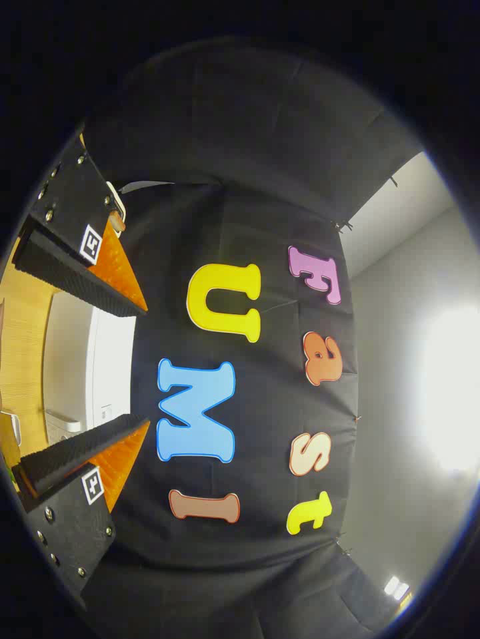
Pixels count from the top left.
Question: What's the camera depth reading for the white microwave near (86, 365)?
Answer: 0.330 m.

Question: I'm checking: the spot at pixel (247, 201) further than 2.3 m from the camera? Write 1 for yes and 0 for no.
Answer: 0

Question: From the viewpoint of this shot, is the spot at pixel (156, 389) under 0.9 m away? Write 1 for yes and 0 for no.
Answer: 1

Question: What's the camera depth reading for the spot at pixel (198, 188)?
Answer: 0.884 m.

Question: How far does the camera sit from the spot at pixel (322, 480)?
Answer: 0.683 m.

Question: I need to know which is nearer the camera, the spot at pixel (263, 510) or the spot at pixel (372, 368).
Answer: The spot at pixel (263, 510).

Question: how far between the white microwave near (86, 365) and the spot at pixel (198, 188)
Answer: 0.912 m.

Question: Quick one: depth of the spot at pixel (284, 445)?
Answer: 0.680 m.

